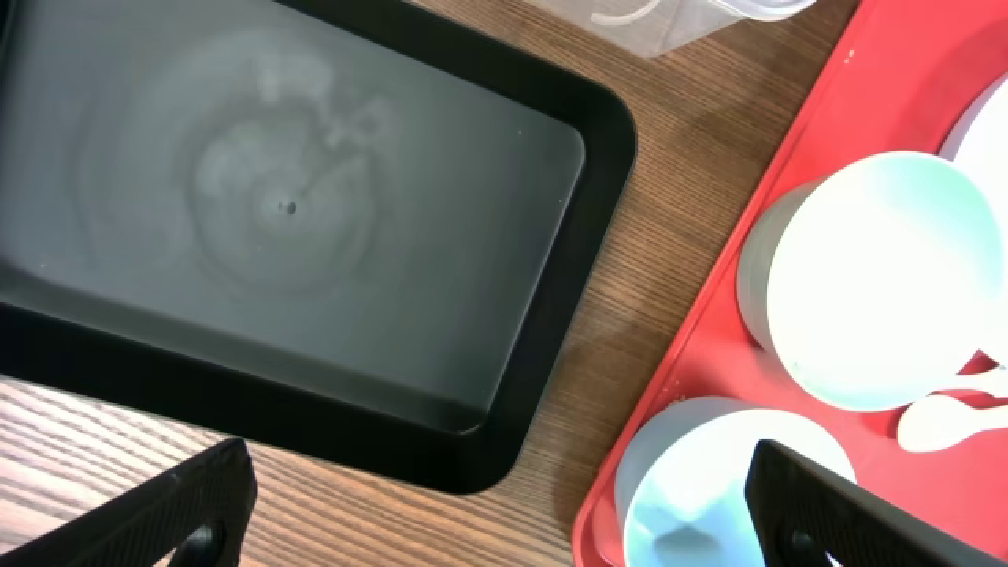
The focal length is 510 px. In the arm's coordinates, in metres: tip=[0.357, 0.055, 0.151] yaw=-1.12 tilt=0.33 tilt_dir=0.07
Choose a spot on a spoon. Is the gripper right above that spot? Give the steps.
Spoon: pixel (939, 419)
Where the gripper would land: (461, 305)
Gap right in the image ~ 0.274 m
Gap up in the image ~ -0.072 m
Image right, in the arm's axes = (cos(yaw), sin(yaw)) = (cos(-1.12), sin(-1.12)) = (0.436, -0.900)
Image up, in the arm's axes = (-sin(yaw), cos(yaw)) = (0.900, 0.436)
Move = gap right * image right + gap up * image up = 0.274 * (0.436, -0.900) + (-0.072) * (0.900, 0.436) = (0.055, -0.278) m
New position = tip + move = (0.357, 0.055) + (0.055, -0.278) = (0.412, -0.223) m
Length of the move = sqrt(0.055**2 + (-0.278)**2) = 0.283 m
Lined up (within 0.02 m)? 0.283 >= 0.02, so no
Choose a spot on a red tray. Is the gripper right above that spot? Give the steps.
Red tray: pixel (919, 57)
Where the gripper would land: (461, 305)
Gap right in the image ~ 0.237 m
Gap up in the image ~ 0.126 m
Image right, in the arm's axes = (cos(yaw), sin(yaw)) = (cos(-1.12), sin(-1.12)) = (0.436, -0.900)
Image up, in the arm's axes = (-sin(yaw), cos(yaw)) = (0.900, 0.436)
Move = gap right * image right + gap up * image up = 0.237 * (0.436, -0.900) + 0.126 * (0.900, 0.436) = (0.217, -0.158) m
New position = tip + move = (0.357, 0.055) + (0.217, -0.158) = (0.574, -0.103) m
Length of the move = sqrt(0.217**2 + (-0.158)**2) = 0.268 m
Lined up (within 0.02 m)? 0.268 >= 0.02, so no
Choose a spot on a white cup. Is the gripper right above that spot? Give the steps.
White cup: pixel (873, 260)
Where the gripper would land: (461, 305)
Gap right in the image ~ 0.220 m
Gap up in the image ~ 0.021 m
Image right, in the arm's axes = (cos(yaw), sin(yaw)) = (cos(-1.12), sin(-1.12)) = (0.436, -0.900)
Image up, in the arm's axes = (-sin(yaw), cos(yaw)) = (0.900, 0.436)
Move = gap right * image right + gap up * image up = 0.220 * (0.436, -0.900) + 0.021 * (0.900, 0.436) = (0.115, -0.189) m
New position = tip + move = (0.357, 0.055) + (0.115, -0.189) = (0.472, -0.134) m
Length of the move = sqrt(0.115**2 + (-0.189)**2) = 0.221 m
Lined up (within 0.02 m)? 0.221 >= 0.02, so no
